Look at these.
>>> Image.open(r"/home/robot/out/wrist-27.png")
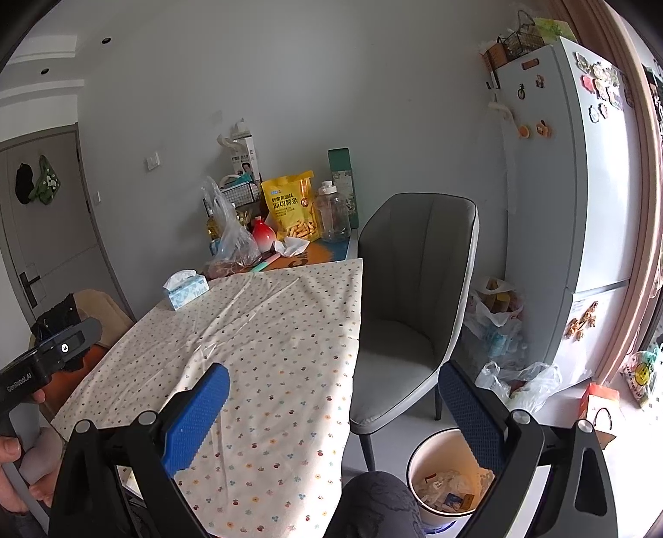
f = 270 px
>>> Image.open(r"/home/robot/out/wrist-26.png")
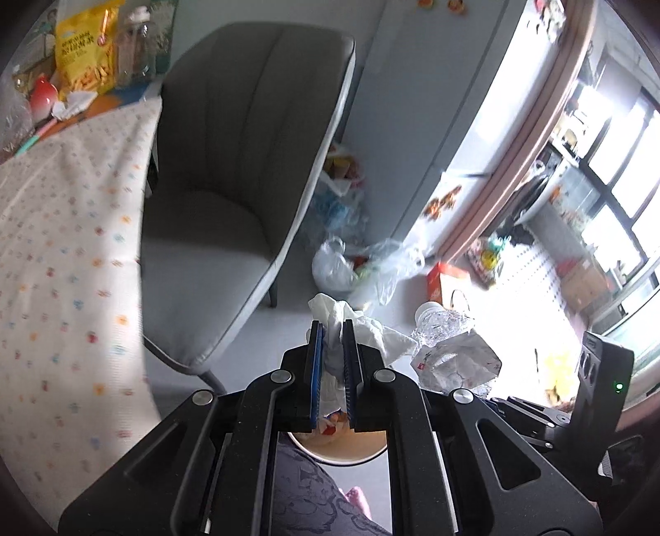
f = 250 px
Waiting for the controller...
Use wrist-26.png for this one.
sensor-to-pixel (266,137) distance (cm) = 47.6
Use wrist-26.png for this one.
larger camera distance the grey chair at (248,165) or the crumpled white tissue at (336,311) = grey chair
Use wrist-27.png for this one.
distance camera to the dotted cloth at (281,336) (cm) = 50.0
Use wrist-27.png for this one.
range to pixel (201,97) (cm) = 103.4
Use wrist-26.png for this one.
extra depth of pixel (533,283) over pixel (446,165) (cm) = 82.9
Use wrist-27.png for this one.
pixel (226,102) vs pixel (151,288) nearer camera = pixel (226,102)
